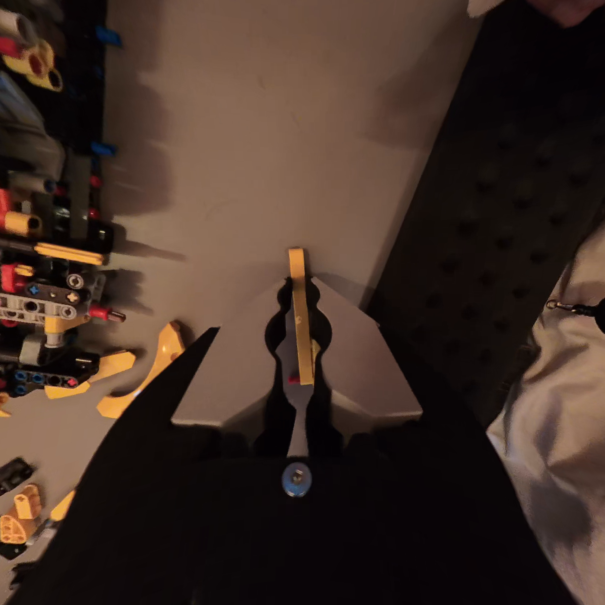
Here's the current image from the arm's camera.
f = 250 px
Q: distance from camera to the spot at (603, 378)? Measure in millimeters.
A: It's roughly 176 mm from the lens.
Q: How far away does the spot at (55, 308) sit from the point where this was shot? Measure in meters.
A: Estimated at 0.123 m.
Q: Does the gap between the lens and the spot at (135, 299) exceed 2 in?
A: Yep.
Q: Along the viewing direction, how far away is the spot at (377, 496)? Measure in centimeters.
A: I'd estimate 4.7 cm.
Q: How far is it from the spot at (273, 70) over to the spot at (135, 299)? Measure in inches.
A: approx 5.7 in
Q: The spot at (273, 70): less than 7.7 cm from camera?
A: Nope.
